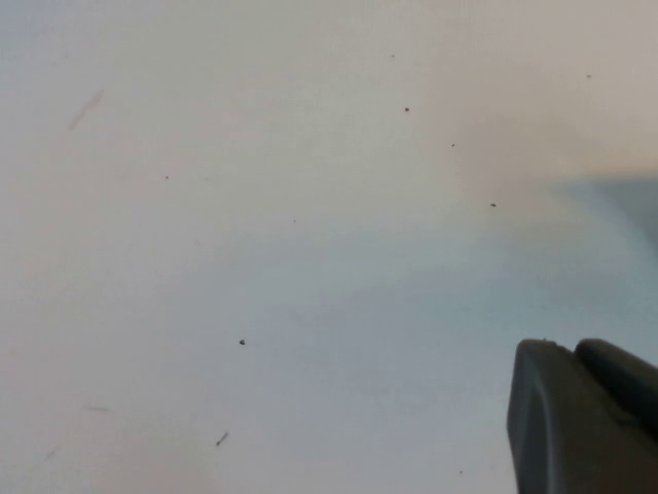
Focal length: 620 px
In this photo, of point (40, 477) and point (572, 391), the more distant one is point (40, 477).
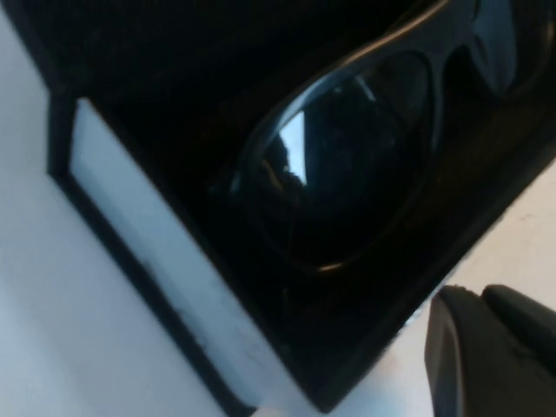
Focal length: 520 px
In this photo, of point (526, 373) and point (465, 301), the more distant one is point (465, 301).
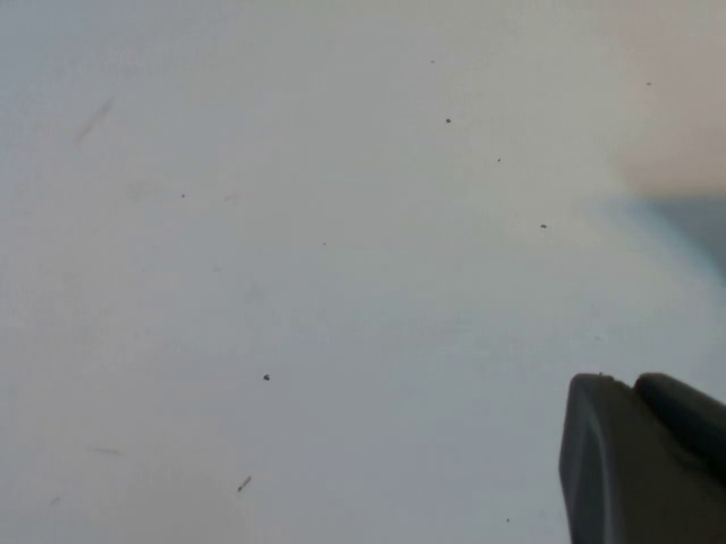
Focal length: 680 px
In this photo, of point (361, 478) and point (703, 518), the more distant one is point (361, 478).
